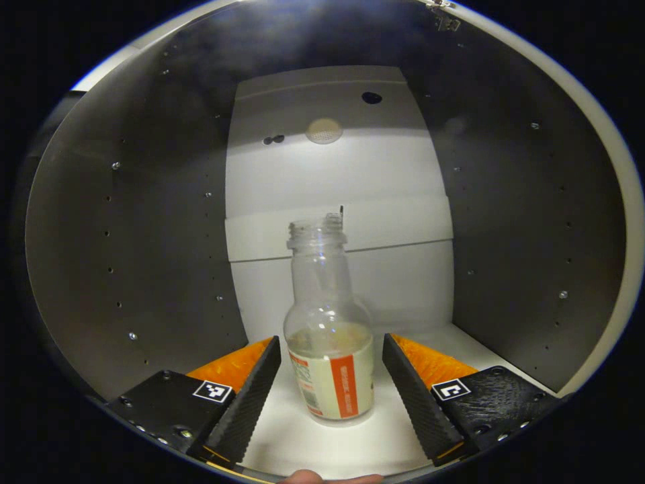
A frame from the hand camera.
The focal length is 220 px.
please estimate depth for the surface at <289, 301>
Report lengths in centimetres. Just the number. 30.3
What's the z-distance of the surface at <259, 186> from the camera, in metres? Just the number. 0.308
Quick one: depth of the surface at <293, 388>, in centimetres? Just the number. 18.4
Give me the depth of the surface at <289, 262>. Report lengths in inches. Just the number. 11.9
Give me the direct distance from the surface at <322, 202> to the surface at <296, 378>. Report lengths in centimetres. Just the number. 24.6
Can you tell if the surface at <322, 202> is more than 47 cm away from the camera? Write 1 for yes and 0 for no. 0
